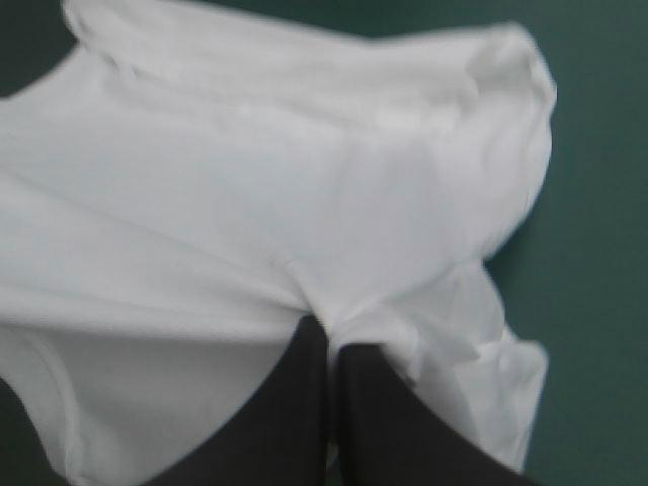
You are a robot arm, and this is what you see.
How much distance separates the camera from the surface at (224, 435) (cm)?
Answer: 7.2 cm.
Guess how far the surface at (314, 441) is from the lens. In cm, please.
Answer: 7.3 cm.
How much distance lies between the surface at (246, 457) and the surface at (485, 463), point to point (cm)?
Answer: 3.1 cm.
